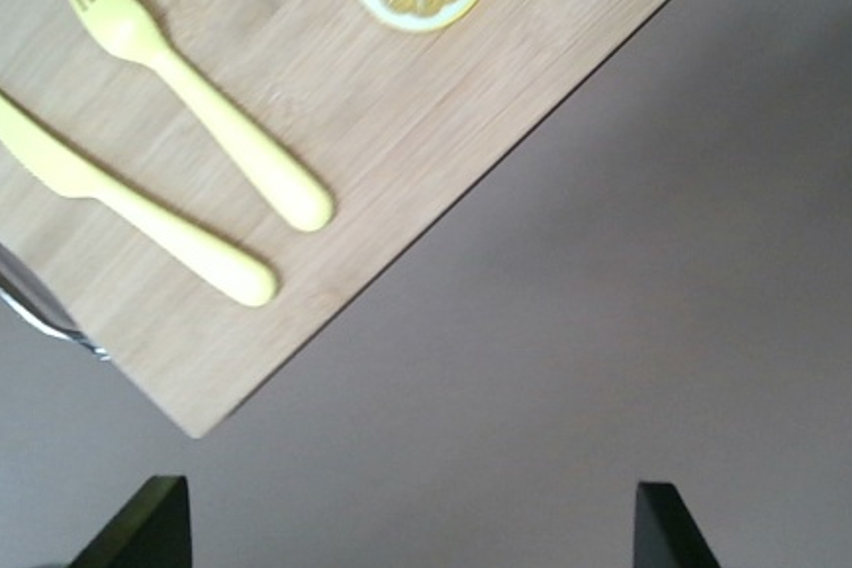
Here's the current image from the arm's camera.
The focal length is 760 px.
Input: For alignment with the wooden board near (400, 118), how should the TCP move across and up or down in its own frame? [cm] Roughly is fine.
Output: 2 cm to the left; 8 cm up.
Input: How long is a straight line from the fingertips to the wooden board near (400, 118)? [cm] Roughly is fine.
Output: 19 cm.
